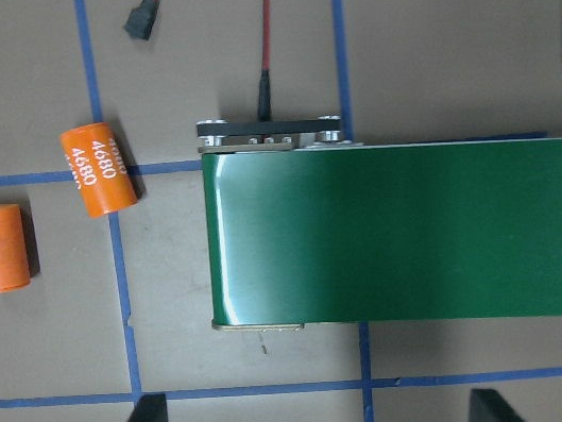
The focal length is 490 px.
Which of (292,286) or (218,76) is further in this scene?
(218,76)

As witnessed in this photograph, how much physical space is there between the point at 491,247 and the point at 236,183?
0.218 m

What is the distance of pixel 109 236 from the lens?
19.58 inches

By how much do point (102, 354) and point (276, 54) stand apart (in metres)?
0.353

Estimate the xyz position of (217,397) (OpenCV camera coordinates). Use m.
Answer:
(-0.067, 0.196, 0.514)

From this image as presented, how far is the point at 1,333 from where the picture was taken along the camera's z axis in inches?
20.22

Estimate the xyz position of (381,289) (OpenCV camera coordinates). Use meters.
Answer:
(0.085, 0.067, 0.415)

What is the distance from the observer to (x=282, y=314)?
1.378 feet

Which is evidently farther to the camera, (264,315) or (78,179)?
(78,179)

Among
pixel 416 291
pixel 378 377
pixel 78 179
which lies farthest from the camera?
pixel 378 377

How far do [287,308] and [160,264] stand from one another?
0.153 meters

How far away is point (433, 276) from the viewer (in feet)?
1.356

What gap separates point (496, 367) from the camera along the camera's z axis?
1.641ft

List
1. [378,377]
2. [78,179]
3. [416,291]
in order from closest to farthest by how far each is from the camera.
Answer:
[416,291]
[78,179]
[378,377]

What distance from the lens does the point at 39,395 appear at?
1.706 ft

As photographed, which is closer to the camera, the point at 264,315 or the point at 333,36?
the point at 264,315

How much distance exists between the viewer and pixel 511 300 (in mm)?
414

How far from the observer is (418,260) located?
0.412 metres

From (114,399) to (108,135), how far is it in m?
0.278

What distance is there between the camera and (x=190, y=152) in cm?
48.3

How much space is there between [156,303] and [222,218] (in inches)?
5.89

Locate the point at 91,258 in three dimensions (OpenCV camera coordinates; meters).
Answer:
(-0.193, 0.049, 0.501)

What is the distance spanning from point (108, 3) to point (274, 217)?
0.259 metres
